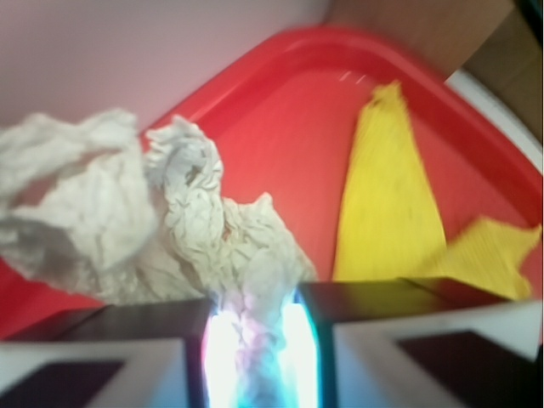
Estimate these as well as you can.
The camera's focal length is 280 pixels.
Find out if the spot at 71,25 is farther than 17 cm from the camera
Return a boolean. false
Estimate the camera's range to the spot at 312,161. No need to be exact. roughly 15 cm
What is the distance between the camera and the spot at 97,20? No need to be exact. roughly 8 cm
